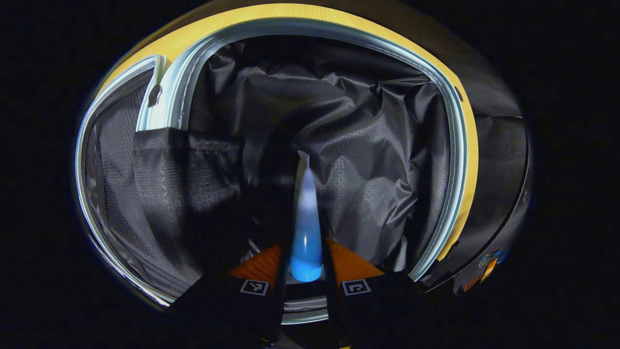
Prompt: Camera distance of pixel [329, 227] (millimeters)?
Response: 145 mm

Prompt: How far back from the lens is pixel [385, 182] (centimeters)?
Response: 14.9 cm

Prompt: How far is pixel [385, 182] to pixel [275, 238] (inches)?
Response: 5.1 in

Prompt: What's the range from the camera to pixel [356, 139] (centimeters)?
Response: 13.5 cm

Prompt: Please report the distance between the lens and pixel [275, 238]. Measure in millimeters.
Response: 135 mm

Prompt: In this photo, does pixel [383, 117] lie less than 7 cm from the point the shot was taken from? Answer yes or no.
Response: No

